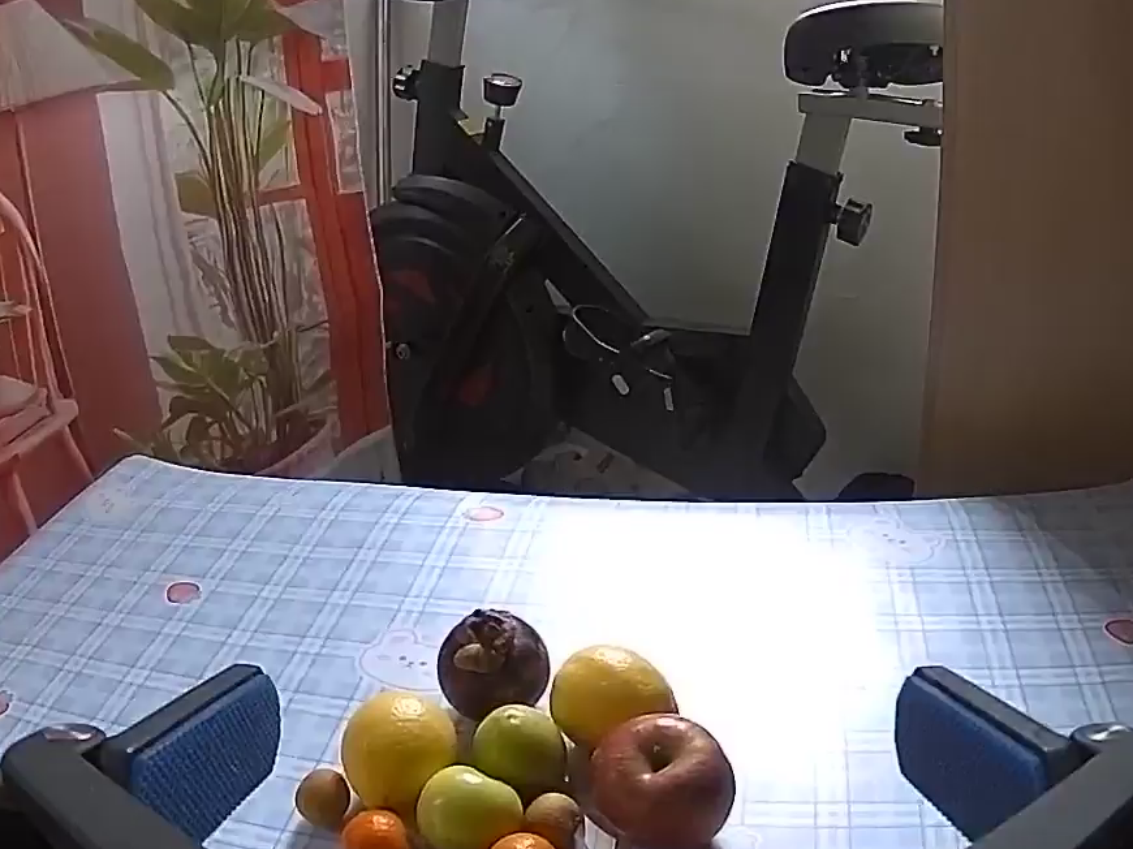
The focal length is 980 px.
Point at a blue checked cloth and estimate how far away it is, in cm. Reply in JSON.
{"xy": [787, 624], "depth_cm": 56.8}
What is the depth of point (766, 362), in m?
1.206
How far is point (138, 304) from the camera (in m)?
1.107
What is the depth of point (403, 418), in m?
1.589
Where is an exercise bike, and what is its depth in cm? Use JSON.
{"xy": [520, 343], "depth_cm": 142.2}
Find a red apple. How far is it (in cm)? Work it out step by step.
Location: (657, 771)
Edge pixels: (592, 756), (731, 805)
Size in the image = √((731 − 592)² + (805 − 756)²) = 147 px
True size ≈ 6.5 cm
Distance from the camera = focal length × true size ÷ size in the image = 980 × 6.5 ÷ 147 = 43.3 cm
